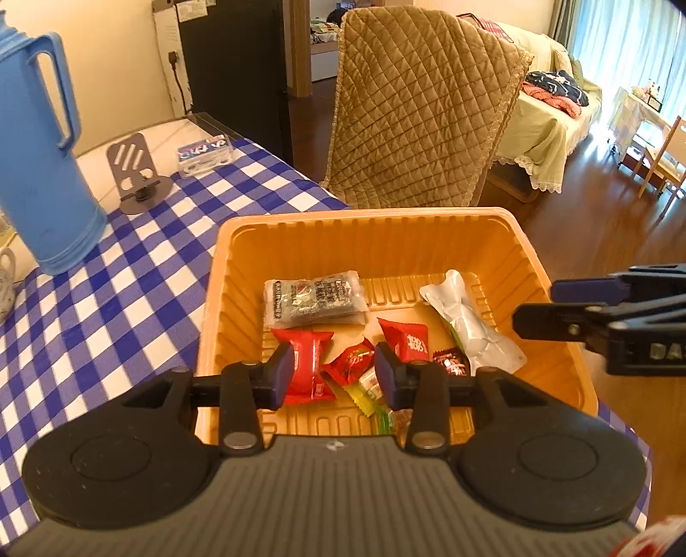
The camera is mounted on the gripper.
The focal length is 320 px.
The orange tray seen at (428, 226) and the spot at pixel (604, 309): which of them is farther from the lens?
The orange tray seen at (428, 226).
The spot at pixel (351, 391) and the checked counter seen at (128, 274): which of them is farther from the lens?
The checked counter seen at (128, 274).
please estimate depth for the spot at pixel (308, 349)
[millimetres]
Roughly 231 millimetres.
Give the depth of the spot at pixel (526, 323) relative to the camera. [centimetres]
Roughly 14.0 centimetres.
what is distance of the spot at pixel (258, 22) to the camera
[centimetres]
Roughly 62.9 centimetres.
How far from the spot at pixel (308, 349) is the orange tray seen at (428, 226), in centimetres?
Roughly 15.1 centimetres.
